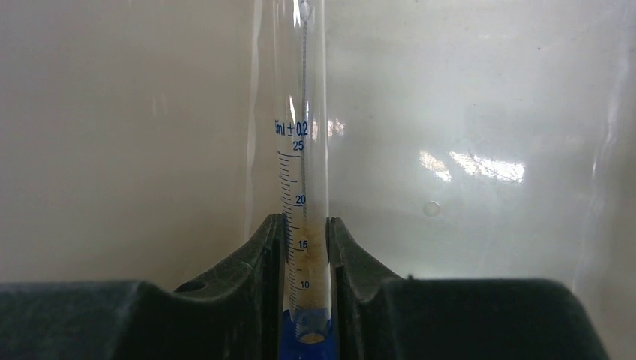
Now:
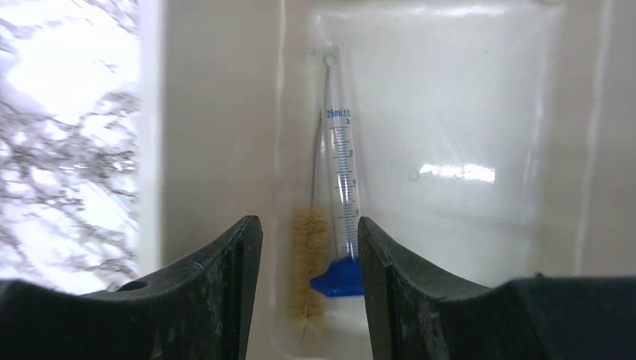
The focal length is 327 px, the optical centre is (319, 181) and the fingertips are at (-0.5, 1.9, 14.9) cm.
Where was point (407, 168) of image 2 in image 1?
[424, 198]
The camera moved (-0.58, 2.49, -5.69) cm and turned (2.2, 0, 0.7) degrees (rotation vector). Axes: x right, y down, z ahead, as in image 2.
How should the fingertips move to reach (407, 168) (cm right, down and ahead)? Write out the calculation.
Match in image 1: (424, 198)
Lens distortion: small
With the camera's turn undone = (424, 198) rotated by (-2.2, 0, -0.7) degrees = (425, 209)
Shift in y = 209 - 168 = 41 px
Pixels from centre = 209 - 181 = 28 px
Depth = (focal length * move down - pixels from centre * move ahead) / shift = (327 * 2.49 - 28 * (-5.69)) / 41 = (814.23 - (-159.32)) / 41 = 973.55 / 41 = 23.7 cm
Right of the camera = (x - centre x) * depth / focal length = (407 - 319) * 23.7 / 327 = 6.4 cm
Down from the camera = (y - centre y) * depth / focal length = (168 - 181) * 23.7 / 327 = -0.9 cm
From the fingertips = (right, down, depth) - fingertips = (6.4, -0.9, 23.7) - (-0.5, 1.9, 14.9) = (6.9, -2.8, 8.8) cm
Would the fingertips close on that exact spot? no
